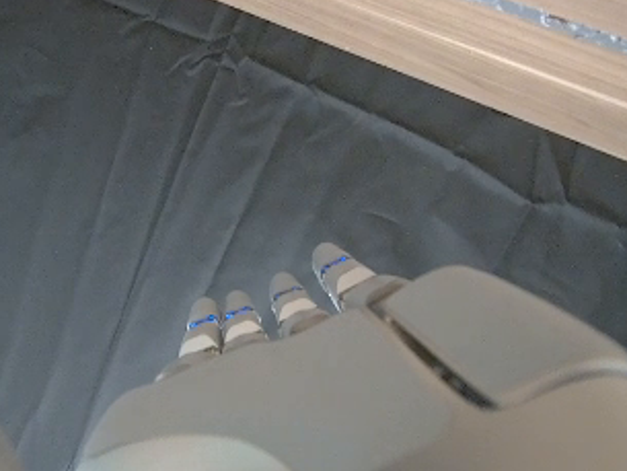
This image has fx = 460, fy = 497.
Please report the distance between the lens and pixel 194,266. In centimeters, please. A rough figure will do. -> about 61 cm
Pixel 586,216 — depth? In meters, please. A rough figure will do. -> about 0.56 m
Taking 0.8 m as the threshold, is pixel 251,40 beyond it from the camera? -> no
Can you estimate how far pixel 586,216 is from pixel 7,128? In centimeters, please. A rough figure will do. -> about 75 cm
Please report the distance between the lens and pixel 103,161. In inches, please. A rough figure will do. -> about 24 in
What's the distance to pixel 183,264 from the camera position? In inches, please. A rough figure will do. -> about 24 in
